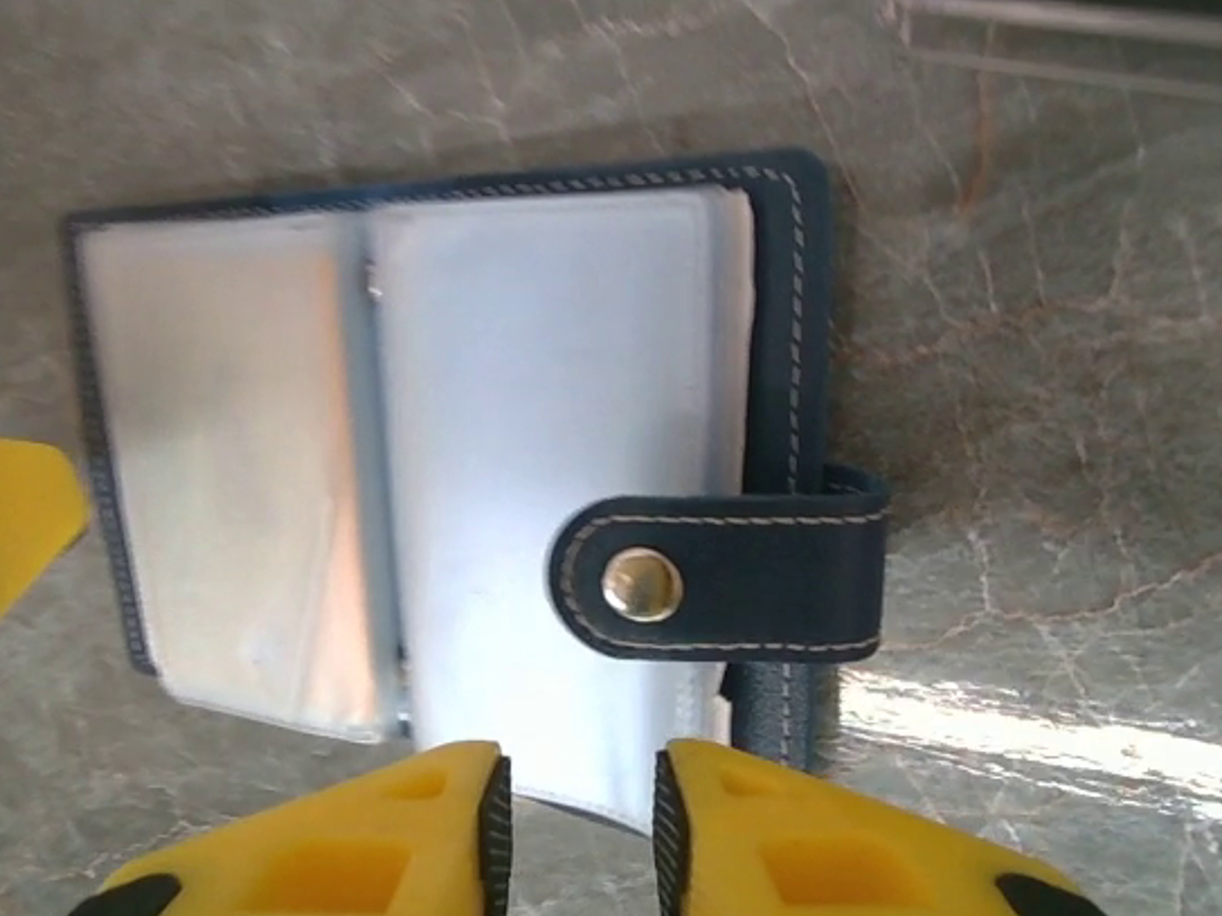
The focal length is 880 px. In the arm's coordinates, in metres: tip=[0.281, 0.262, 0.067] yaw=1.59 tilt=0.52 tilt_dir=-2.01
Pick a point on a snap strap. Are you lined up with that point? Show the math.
Snap strap: at (719, 579)
Where the gripper would land: (695, 650)
Gap right in the picture ≈ 0.008 m
Gap up in the picture ≈ 0.017 m
Picture right, in the arm's axes = (cos(yaw), sin(yaw)) = (cos(1.59), sin(1.59)) = (-0.019, 1.000)
Picture up, in the arm's axes = (-sin(yaw), cos(yaw)) = (-1.000, -0.019)
Move = gap right × picture right + gap up × picture up = 0.008 × (-0.019, 1.000) + 0.017 × (-1.000, -0.019) = (-0.017, 0.008) m
New position = tip + move = (0.281, 0.262) + (-0.017, 0.008) = (0.264, 0.270) m
Length of the move = √((-0.017)² + 0.008²) = 0.019 m
Lined up (within 0.02 m)? 0.019 < 0.02, so yes
